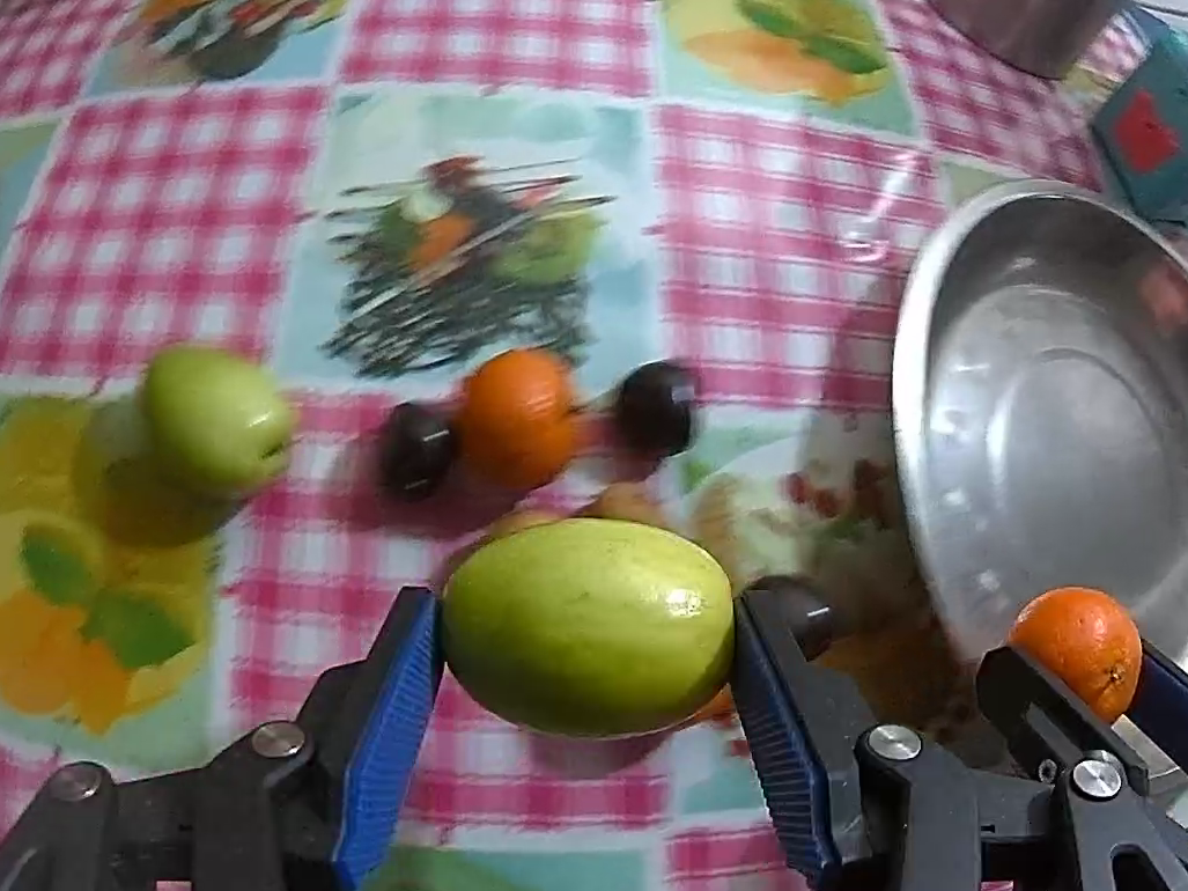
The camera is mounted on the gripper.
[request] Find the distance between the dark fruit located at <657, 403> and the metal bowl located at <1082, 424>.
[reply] Around 7.2 in.
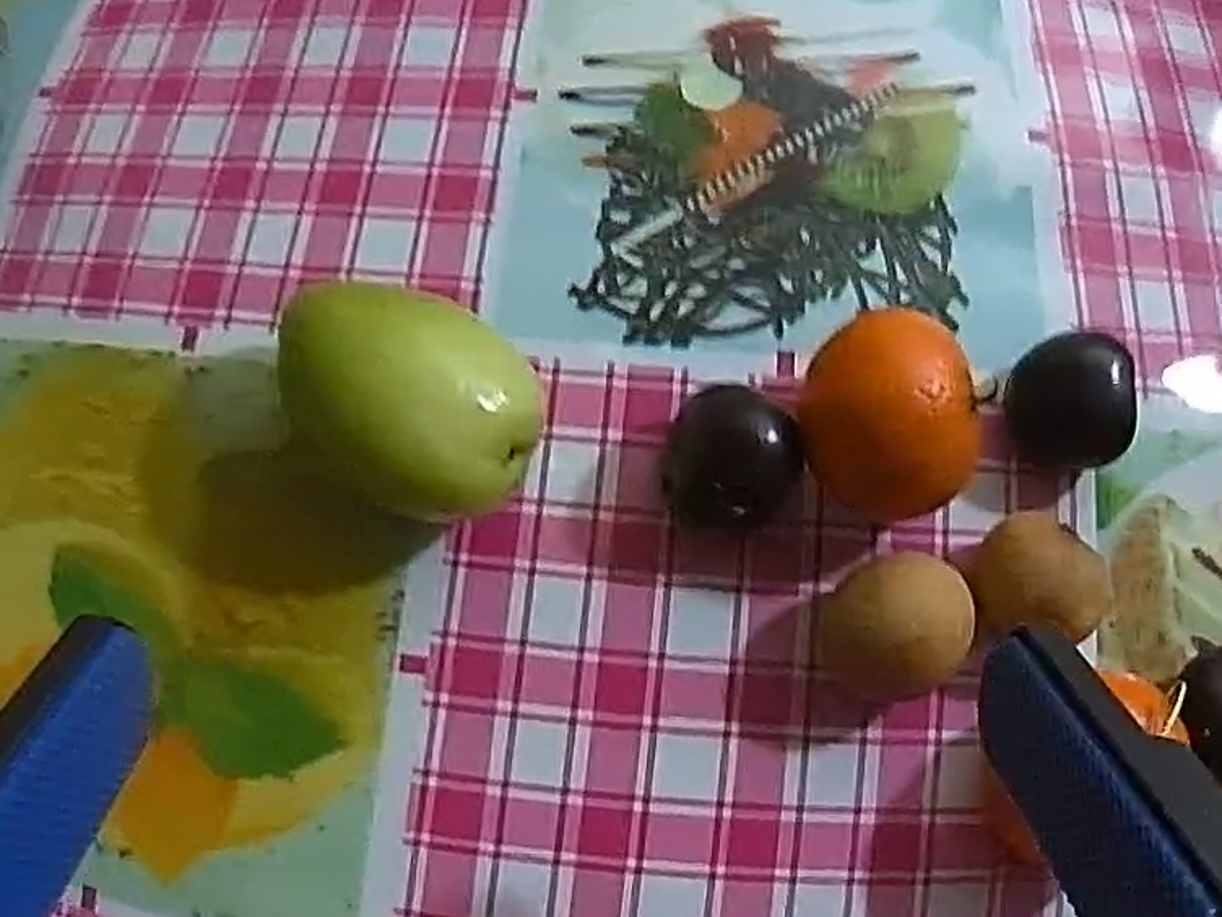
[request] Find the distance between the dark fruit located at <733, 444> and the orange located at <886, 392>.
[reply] Around 1.1 in.
